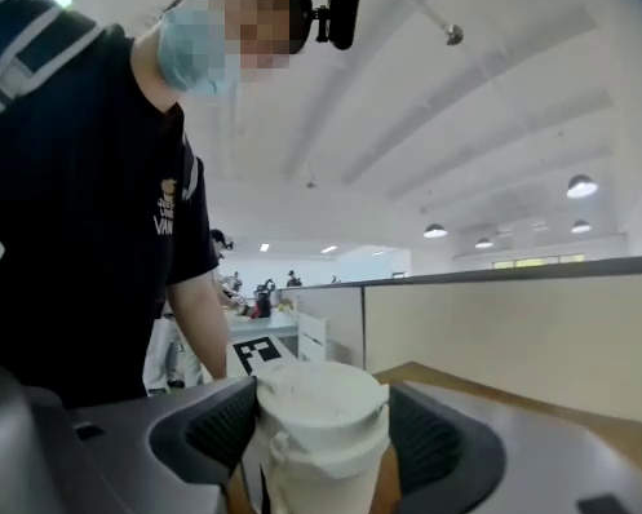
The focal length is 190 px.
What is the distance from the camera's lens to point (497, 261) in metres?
4.190

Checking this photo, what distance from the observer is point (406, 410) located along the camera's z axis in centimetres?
6.2

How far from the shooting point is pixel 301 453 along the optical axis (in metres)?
0.055

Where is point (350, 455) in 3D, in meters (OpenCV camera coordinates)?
(0.012, 0.079, 0.054)

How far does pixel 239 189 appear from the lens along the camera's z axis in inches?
156.20

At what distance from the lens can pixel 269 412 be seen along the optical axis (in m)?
0.068

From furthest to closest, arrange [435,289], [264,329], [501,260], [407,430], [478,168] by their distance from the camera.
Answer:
[501,260]
[478,168]
[264,329]
[435,289]
[407,430]

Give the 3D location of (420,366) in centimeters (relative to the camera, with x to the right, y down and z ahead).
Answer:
(30.7, 32.7, 49.6)

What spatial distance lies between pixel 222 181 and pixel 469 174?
521.0cm

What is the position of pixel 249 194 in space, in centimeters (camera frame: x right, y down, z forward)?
(-152.8, -138.0, 405.6)

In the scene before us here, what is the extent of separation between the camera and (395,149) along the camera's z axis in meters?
3.378

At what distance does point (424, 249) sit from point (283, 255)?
13.490ft

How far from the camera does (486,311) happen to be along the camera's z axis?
363 millimetres

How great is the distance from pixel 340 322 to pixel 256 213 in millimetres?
3726

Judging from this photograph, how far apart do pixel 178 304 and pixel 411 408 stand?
39.9cm

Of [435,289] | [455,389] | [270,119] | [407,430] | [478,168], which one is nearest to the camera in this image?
[407,430]

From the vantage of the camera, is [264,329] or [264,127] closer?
[264,329]

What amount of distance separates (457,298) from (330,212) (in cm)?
434.8

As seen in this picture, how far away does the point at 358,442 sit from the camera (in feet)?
0.194

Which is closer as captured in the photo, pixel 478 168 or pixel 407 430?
pixel 407 430

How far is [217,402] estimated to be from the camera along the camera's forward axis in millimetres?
55

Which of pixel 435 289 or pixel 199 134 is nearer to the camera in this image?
pixel 435 289

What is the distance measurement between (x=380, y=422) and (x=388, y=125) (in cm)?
384.4
